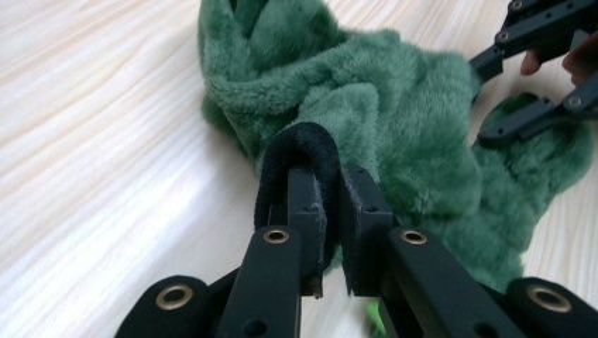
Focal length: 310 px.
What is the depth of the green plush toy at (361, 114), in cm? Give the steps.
Physical size ≈ 22.3 cm
Edge pixels: (199, 35), (546, 206)
Size in the image = √((546 − 199)² + (206 − 35)²) = 387 px
Distance from the camera = focal length × physical size / size in the image = 310 × 22.3 / 387 = 17.9 cm
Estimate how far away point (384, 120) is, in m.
0.14
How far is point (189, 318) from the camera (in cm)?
5.2
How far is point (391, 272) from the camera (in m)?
0.07
